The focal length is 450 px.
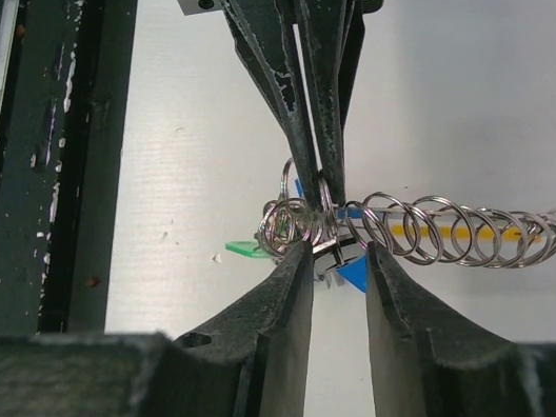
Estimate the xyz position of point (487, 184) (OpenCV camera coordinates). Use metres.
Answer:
(0.143, -0.016, 0.293)

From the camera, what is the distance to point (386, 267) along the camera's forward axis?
114 millimetres

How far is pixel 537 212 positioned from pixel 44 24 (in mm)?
384

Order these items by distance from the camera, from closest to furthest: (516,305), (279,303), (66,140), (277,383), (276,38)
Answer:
(277,383)
(279,303)
(276,38)
(516,305)
(66,140)

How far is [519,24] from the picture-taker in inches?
12.37

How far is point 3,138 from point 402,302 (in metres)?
0.34

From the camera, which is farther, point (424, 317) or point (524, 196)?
point (524, 196)

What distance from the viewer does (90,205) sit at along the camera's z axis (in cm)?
34.6

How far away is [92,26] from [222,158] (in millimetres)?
155

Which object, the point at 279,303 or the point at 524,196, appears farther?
the point at 524,196

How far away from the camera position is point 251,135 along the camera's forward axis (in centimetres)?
32.5

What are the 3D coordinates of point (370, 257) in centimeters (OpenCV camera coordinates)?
(2.6, 1.4, 12.6)

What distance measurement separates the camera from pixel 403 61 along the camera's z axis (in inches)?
12.63

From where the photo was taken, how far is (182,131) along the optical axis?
13.09 inches

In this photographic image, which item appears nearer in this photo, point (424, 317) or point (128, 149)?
point (424, 317)

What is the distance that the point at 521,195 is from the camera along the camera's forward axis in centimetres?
28.9

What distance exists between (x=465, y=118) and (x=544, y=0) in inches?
4.67

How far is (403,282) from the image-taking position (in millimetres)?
104

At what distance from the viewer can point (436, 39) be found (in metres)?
0.32

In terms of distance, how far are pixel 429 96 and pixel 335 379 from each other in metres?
0.20

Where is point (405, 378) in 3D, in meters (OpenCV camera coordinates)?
(0.017, 0.022, 0.057)

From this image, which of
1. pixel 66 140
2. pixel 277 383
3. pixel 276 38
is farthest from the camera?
pixel 66 140

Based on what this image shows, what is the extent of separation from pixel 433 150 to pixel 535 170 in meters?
0.07
